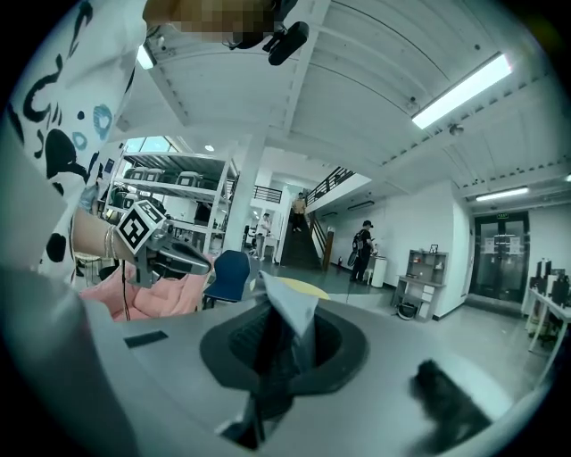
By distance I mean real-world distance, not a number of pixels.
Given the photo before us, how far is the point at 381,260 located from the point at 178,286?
12.371 ft

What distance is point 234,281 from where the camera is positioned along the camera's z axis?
1.49 meters

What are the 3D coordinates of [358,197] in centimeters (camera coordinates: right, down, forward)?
(231.6, -98.4, 417.0)

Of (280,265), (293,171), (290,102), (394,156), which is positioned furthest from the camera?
(293,171)

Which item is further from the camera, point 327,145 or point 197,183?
point 327,145

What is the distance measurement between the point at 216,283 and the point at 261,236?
283.3cm

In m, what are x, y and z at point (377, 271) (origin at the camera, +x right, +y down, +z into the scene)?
(2.213, 1.124, 2.910)

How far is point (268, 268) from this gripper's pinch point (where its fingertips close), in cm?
351.0

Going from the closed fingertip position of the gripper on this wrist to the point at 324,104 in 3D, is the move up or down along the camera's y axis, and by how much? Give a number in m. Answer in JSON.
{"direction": "up", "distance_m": 1.703}

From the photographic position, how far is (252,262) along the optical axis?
3658 millimetres

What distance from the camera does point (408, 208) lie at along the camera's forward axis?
2704mm

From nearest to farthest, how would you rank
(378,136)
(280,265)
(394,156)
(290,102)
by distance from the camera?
(290,102), (378,136), (394,156), (280,265)

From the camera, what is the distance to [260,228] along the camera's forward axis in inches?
172.25

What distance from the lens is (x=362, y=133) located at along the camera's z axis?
1.72 meters

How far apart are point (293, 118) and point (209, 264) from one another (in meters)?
2.33

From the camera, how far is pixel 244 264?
155.2cm

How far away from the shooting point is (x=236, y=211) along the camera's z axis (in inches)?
71.09

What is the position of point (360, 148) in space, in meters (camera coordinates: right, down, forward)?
(1.305, -1.430, 2.074)

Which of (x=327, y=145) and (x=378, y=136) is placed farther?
(x=327, y=145)

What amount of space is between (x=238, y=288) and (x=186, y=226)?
3.024ft

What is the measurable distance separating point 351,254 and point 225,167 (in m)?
3.37

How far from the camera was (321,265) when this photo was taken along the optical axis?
14.246 ft

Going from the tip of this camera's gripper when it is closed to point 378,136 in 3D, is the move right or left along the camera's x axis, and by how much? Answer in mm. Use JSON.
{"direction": "right", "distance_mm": 1432}

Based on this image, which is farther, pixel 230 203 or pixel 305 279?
pixel 305 279

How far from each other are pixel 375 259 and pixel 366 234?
771 millimetres

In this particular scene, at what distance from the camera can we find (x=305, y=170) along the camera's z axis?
762.9 centimetres

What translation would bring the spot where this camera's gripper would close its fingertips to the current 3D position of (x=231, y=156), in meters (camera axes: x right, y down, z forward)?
(-0.673, -0.880, 1.294)
